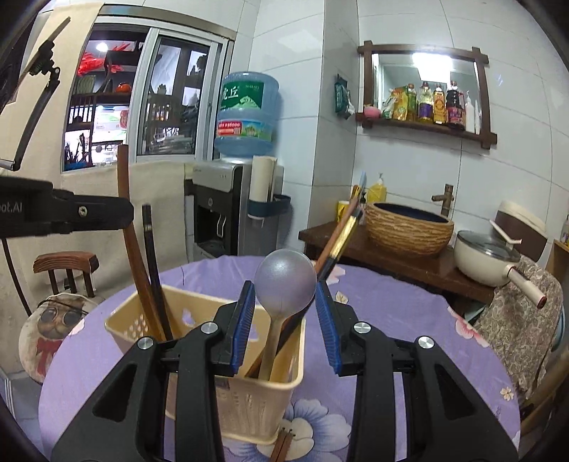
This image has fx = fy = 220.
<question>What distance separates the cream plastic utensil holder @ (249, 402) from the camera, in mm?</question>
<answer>109</answer>
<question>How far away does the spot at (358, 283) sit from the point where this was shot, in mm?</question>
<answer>505</answer>
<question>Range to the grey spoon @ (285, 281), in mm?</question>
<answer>122</answer>
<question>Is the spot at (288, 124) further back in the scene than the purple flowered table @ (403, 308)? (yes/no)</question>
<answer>Yes.</answer>
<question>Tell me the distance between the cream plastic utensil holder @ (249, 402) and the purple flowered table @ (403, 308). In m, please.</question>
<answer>0.409</answer>
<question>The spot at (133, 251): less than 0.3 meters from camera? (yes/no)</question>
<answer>Yes.</answer>
